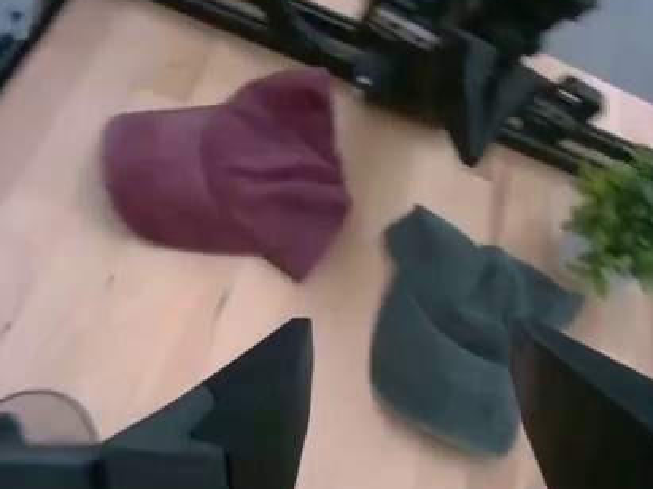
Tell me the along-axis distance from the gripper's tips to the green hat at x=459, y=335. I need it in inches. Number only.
11.7
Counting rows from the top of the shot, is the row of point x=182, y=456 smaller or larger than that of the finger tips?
larger
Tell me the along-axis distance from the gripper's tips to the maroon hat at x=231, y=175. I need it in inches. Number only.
12.9
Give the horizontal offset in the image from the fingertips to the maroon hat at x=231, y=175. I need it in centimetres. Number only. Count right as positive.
-11.6
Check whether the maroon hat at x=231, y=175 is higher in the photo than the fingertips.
yes
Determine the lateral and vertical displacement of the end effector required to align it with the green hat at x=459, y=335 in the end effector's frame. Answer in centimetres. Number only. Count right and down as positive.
(7.6, 15.8)
